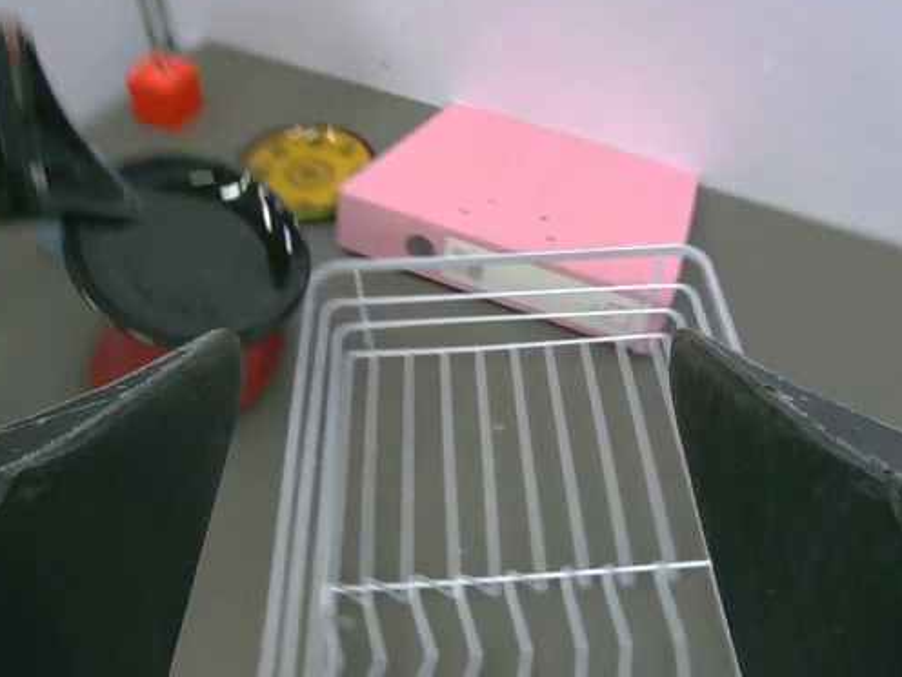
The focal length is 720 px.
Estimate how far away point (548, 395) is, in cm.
61.1
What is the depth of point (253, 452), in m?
0.56
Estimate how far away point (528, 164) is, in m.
0.78
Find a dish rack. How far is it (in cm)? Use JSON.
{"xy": [486, 505], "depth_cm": 53.7}
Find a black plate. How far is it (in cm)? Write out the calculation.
Pixel: (215, 257)
Edge pixels: (64, 253), (306, 246)
Apparent size = √((306 - 64)² + (253 - 246)²) = 242 px
Actual size ≈ 14.4 cm
Depth = focal length × actual size / apparent size = 720 × 14.4 / 242 = 42.8 cm
